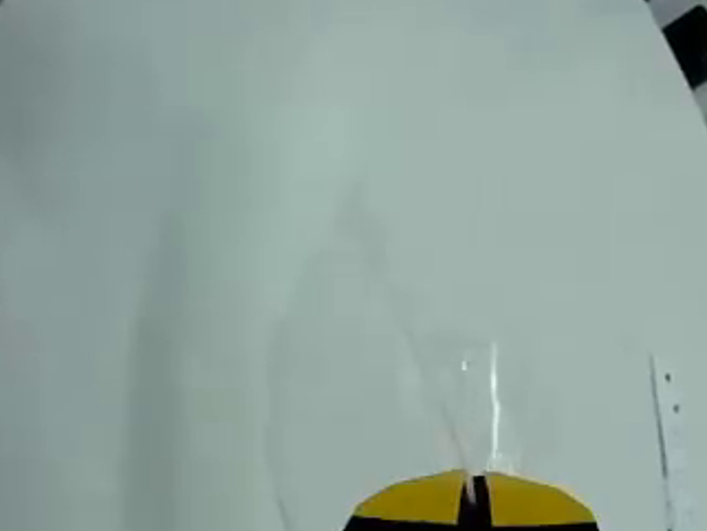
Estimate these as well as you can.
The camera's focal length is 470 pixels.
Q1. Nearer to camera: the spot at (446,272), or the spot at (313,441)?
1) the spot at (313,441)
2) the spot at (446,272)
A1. 1) the spot at (313,441)

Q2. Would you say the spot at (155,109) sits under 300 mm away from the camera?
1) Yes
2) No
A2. 1) Yes

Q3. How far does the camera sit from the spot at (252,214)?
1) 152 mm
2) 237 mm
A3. 2) 237 mm

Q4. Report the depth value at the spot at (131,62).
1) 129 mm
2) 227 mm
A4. 2) 227 mm

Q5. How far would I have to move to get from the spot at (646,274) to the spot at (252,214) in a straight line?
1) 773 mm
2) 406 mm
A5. 2) 406 mm

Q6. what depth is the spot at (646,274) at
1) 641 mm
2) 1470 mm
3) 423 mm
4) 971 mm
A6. 3) 423 mm

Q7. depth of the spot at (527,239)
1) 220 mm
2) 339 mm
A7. 2) 339 mm

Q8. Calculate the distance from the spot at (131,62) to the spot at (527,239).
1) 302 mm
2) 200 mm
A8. 1) 302 mm

